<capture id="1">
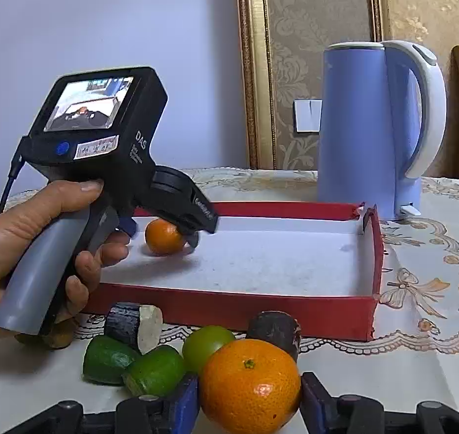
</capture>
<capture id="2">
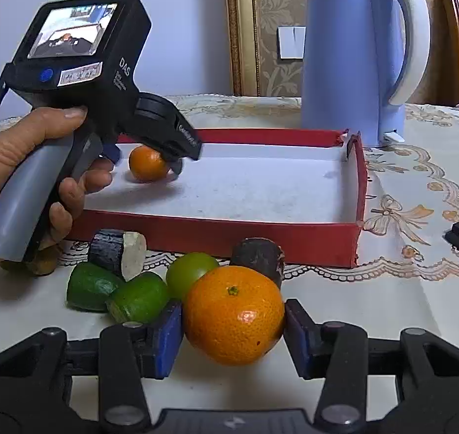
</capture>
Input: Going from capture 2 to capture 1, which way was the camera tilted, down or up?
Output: Up.
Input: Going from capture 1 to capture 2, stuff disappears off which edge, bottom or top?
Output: Top.
